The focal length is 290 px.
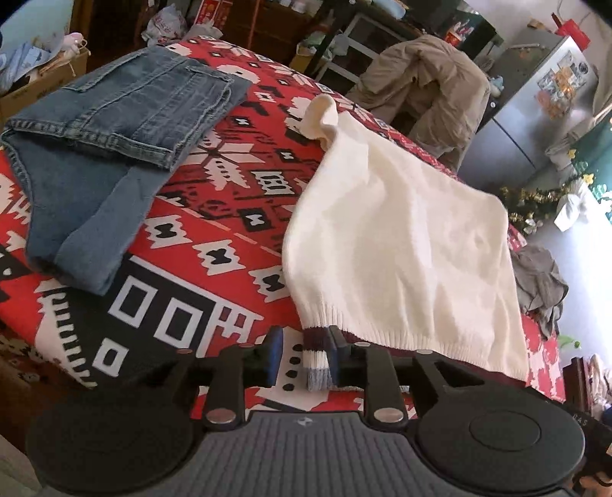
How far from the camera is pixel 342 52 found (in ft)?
4.455

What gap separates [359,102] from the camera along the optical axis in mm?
1062

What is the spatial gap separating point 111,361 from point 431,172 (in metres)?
0.457

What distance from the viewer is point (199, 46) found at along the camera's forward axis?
0.365m

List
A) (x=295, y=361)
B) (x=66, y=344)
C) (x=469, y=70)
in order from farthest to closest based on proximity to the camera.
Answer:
(x=469, y=70), (x=295, y=361), (x=66, y=344)

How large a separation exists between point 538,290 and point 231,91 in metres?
0.619

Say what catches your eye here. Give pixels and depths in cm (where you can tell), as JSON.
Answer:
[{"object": "red patterned blanket", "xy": [215, 213], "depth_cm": 21.6}, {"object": "cream knit sweater", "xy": [402, 245]}, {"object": "beige jacket", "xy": [425, 84], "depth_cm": 87.5}, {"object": "fridge", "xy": [535, 114]}]

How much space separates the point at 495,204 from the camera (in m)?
0.403

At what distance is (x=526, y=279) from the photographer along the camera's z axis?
439 millimetres

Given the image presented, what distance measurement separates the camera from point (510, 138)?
122.6 centimetres

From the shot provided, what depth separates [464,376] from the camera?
0.077 meters

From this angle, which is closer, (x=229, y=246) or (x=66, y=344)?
(x=66, y=344)

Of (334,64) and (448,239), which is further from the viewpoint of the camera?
(334,64)

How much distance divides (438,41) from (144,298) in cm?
121.3

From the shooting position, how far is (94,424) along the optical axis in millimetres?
46

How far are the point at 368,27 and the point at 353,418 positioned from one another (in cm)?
196.0

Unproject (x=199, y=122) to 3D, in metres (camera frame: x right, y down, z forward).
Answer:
(-0.096, -0.129, 0.220)

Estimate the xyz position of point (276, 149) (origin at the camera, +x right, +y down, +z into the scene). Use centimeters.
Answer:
(-3.3, -12.9, 29.4)
